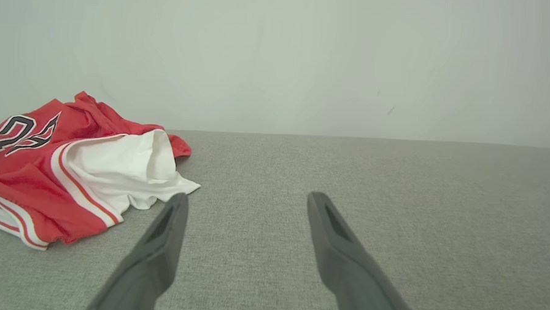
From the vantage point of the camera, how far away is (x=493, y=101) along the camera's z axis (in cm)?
63.3

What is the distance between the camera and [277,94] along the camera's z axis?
0.61 m

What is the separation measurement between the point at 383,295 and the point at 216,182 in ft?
0.86

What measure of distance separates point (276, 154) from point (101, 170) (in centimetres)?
20.8

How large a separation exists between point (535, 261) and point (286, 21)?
0.50m

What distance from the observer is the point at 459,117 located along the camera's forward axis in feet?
2.12

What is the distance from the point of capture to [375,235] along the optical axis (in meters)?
0.26

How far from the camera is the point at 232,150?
39.8cm

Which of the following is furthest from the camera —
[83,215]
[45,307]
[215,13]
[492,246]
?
[215,13]

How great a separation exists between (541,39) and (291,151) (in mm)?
542

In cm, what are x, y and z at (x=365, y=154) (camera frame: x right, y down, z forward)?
(11.8, 0.1, 40.6)

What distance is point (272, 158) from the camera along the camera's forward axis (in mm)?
378

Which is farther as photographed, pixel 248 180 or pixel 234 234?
pixel 248 180

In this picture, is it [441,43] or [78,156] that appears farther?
[441,43]

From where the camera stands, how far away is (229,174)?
1.093ft

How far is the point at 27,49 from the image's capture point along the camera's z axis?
0.56 m

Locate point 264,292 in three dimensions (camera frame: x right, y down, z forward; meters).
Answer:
(-0.007, 0.097, 0.200)

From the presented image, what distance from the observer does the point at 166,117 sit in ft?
2.04

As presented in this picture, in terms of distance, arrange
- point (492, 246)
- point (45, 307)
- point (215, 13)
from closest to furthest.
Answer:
1. point (45, 307)
2. point (492, 246)
3. point (215, 13)

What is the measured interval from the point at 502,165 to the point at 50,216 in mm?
511

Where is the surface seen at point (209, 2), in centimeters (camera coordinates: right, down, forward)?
(-11.8, -27.0, 54.9)

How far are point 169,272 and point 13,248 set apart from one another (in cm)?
24.2

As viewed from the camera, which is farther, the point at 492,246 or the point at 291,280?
the point at 492,246
